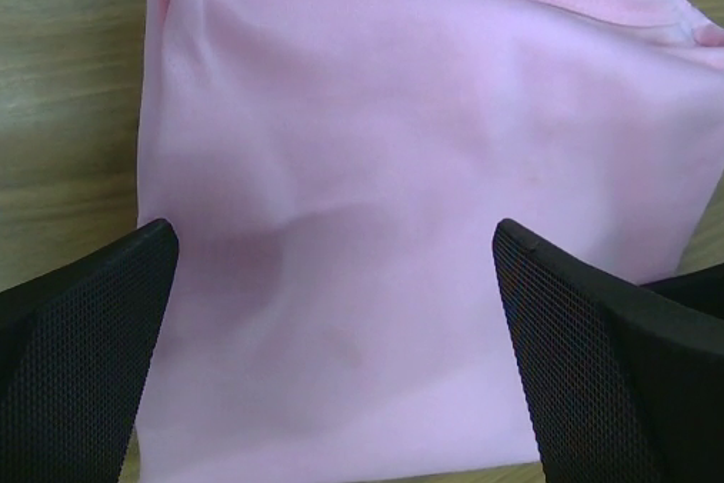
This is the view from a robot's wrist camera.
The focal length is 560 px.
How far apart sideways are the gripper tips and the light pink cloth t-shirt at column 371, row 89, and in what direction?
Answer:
The sideways correction needed to align the end effector with the light pink cloth t-shirt at column 371, row 89 is 1.2 cm to the right.
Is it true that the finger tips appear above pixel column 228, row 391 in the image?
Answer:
Yes.
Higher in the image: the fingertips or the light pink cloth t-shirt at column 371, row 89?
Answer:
In the image, the light pink cloth t-shirt at column 371, row 89 appears higher than the fingertips.
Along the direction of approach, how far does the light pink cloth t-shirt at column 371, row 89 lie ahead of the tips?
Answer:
The forward distance from the fingertips along the tool axis to the light pink cloth t-shirt at column 371, row 89 is 5.3 cm.
